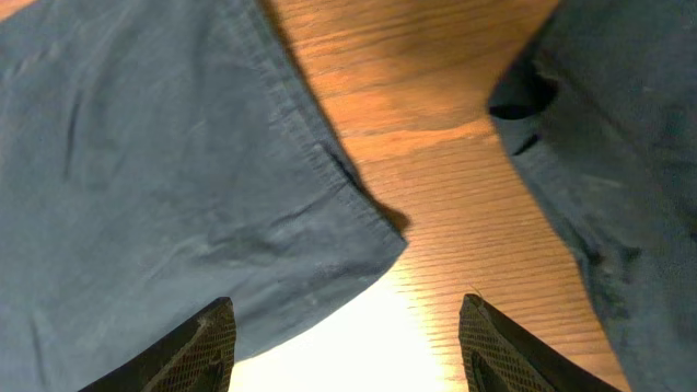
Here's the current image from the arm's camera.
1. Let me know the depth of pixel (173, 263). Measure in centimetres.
26.2 cm
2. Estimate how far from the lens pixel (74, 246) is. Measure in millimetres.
270 mm
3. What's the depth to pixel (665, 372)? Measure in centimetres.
21.7 cm
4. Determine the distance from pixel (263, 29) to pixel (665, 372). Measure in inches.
13.2 in
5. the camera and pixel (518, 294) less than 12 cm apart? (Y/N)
N
